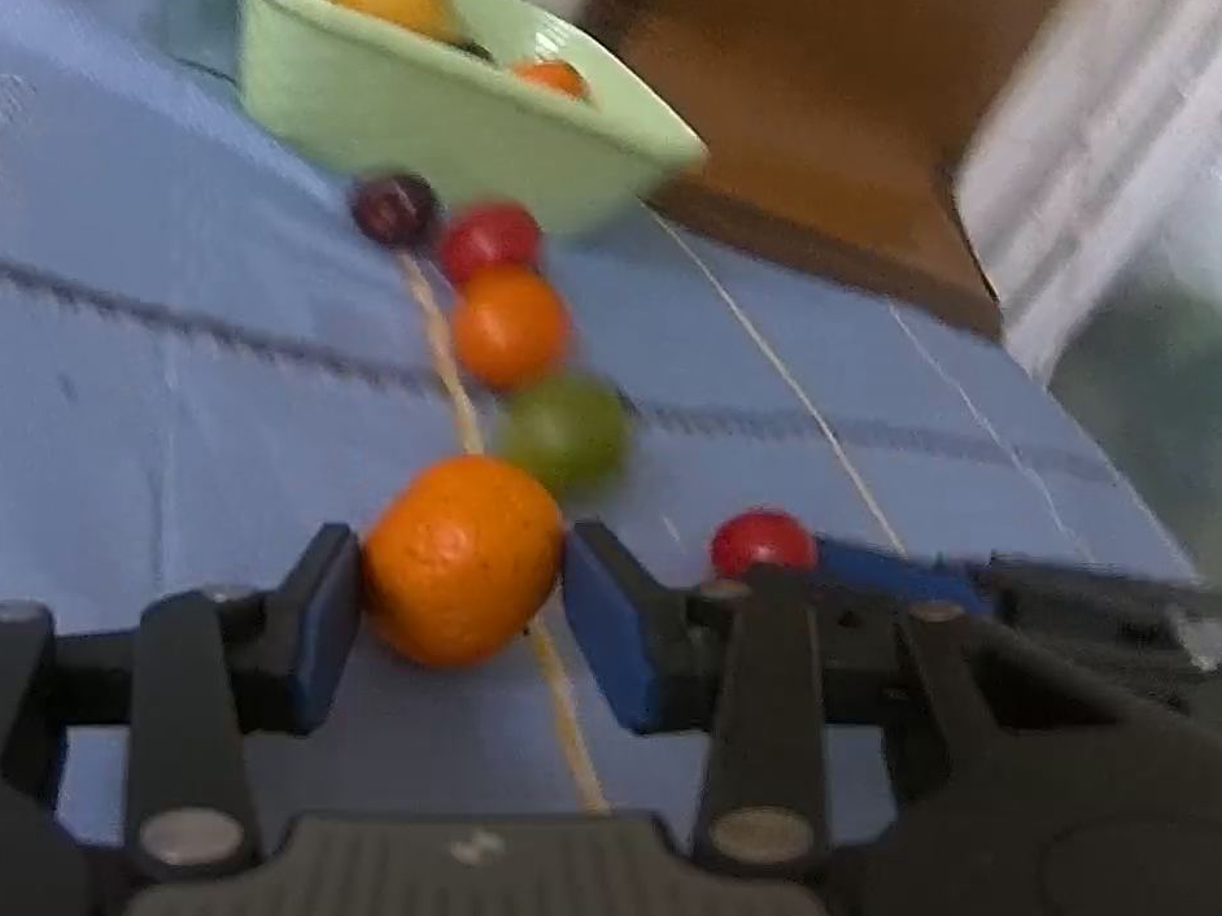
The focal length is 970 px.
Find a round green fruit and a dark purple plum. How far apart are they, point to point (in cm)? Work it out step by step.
Round green fruit: pixel (563, 433), depth ~ 21.3 cm
Dark purple plum: pixel (395, 205), depth ~ 27.6 cm
Difference across the image ~ 7.2 cm
Depth difference = 27.6 - 21.3 = 6.3 cm
Total distance = sqrt(difference across the image**2 + depth difference**2) = sqrt(7.2**2 + 6.3**2) = 9.6 cm
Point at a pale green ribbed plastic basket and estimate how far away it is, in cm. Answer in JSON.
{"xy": [398, 107], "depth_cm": 29.3}
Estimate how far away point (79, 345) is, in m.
0.19
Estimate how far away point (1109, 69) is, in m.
0.63
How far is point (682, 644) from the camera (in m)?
0.11
